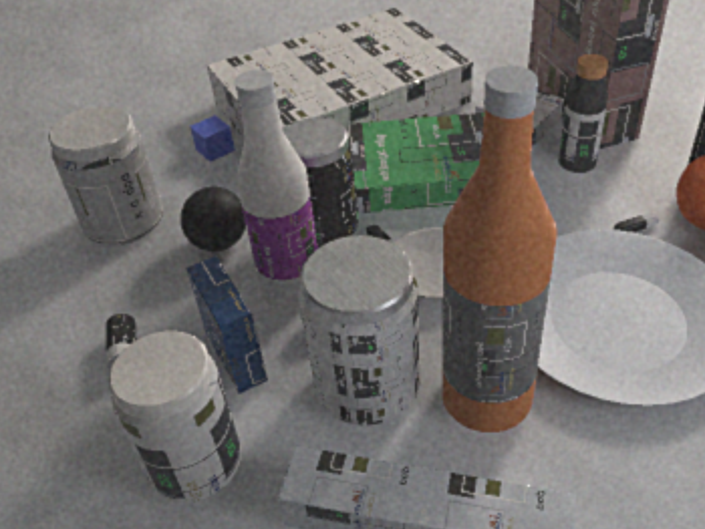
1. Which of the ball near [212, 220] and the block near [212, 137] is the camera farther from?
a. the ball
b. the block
b.
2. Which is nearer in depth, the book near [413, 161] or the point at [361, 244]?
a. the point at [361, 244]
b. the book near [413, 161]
a.
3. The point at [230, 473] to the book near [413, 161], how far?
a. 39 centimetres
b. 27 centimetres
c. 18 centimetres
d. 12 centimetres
a.
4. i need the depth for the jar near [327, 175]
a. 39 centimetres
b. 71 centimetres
b.
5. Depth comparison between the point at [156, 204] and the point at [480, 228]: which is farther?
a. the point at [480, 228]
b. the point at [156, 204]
b.
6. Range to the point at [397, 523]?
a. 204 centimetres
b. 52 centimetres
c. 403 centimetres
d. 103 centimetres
b.
